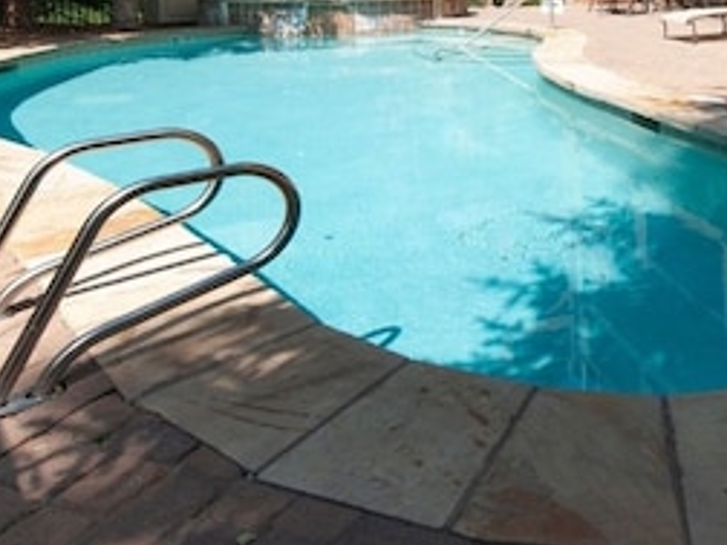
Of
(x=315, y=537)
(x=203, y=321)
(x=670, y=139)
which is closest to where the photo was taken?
(x=315, y=537)

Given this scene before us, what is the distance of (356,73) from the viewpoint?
1346cm

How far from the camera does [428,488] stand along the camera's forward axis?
2461 mm

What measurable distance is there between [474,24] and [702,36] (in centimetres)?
553

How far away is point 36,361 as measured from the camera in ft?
11.5

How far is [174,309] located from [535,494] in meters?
1.83

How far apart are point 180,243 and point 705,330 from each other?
2383 mm

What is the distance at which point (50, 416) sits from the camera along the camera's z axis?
10.1 ft

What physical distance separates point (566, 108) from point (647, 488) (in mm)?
7444

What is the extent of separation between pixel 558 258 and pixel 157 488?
3.38 m

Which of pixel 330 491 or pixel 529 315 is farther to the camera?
pixel 529 315

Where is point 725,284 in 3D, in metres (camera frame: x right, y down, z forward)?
(1.87, 0.07, 4.96)

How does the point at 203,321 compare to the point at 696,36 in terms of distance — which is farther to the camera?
the point at 696,36

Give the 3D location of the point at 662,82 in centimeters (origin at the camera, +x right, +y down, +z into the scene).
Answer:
(277, -177, 892)

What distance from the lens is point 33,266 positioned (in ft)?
14.2

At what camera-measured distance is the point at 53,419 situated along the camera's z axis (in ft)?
10.1

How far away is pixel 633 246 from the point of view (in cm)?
564

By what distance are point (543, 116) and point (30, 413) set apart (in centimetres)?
709

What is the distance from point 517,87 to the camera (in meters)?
11.4

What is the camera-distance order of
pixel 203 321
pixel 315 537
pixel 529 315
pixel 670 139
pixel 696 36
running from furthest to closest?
pixel 696 36 > pixel 670 139 > pixel 529 315 > pixel 203 321 > pixel 315 537

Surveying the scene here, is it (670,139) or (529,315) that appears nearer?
(529,315)

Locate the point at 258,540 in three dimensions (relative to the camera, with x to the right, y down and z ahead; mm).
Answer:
(-209, 580, 2348)

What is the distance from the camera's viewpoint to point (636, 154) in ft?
24.1
